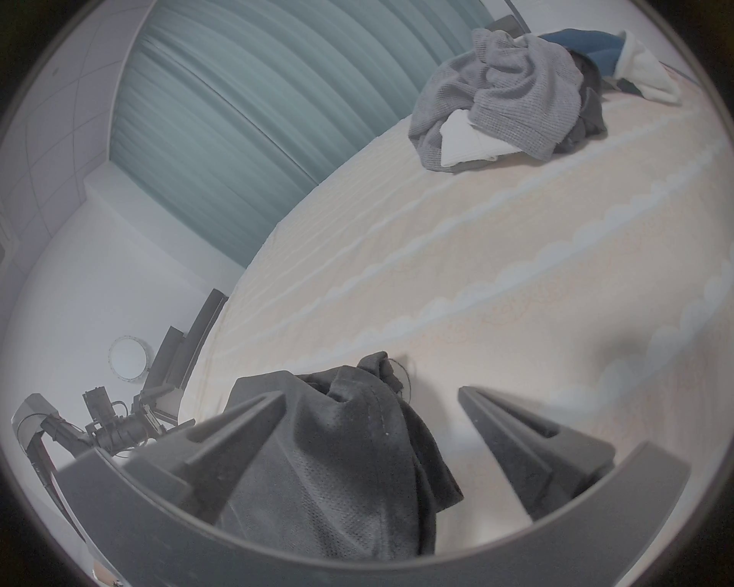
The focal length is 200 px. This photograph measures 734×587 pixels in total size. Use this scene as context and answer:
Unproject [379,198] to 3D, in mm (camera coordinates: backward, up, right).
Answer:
(-303, 154, 20)

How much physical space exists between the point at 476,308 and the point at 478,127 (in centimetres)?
17.9

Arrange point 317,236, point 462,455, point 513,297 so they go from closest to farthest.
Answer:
point 462,455 < point 513,297 < point 317,236

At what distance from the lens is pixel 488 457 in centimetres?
6.4

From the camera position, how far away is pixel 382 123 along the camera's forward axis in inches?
41.47

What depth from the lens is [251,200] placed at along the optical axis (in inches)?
63.25

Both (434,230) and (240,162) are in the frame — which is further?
(240,162)

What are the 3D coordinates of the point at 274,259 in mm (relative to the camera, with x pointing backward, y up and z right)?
(-622, 116, -311)

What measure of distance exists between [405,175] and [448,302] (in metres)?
0.262

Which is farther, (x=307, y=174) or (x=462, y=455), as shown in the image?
(x=307, y=174)

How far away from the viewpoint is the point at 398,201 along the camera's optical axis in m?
0.251

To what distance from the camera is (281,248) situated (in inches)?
25.64

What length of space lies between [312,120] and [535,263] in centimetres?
158.9

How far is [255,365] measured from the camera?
0.272 meters

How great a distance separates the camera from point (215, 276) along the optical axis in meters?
2.037

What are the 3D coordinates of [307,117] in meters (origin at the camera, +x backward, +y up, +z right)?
(-1.046, 1.206, -0.413)

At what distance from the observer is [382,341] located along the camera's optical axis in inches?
5.65

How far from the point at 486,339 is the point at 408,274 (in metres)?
0.085

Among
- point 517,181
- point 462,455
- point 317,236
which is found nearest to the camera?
point 462,455

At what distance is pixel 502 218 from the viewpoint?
0.418ft

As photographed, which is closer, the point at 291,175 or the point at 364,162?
the point at 364,162

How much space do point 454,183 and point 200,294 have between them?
297.6 cm

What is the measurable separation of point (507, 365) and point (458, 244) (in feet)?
0.319
